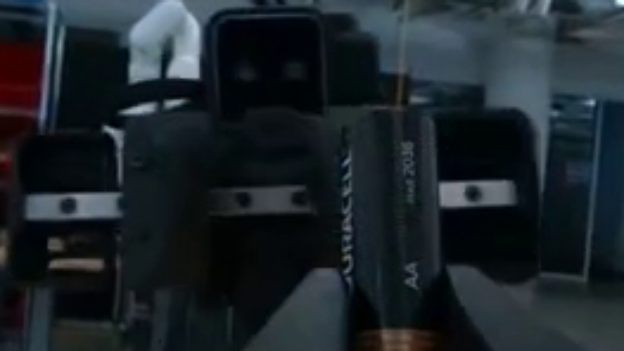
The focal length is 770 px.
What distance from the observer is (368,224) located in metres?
0.101

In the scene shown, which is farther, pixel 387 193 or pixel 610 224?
pixel 610 224

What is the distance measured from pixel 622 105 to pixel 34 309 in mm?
4478

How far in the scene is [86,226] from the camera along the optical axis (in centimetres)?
27.3

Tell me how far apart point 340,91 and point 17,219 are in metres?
0.129

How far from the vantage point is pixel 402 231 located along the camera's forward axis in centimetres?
10.0

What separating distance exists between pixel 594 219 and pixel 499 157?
18.913ft

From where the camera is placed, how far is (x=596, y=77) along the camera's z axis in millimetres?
5629

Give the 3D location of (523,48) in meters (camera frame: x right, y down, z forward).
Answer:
(1.550, -0.930, 5.605)

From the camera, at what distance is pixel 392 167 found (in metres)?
0.103

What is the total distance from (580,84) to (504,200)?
572.6 cm

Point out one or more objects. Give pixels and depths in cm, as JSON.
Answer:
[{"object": "black-and-copper AA battery", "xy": [387, 288], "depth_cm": 9.7}]

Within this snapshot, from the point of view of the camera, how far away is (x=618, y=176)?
564.2cm

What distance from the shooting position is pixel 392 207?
0.331 feet

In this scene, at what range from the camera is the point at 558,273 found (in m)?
5.707

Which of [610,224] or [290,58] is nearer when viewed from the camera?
[290,58]

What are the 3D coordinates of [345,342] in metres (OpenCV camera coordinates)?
(0.004, 0.018, 0.083)
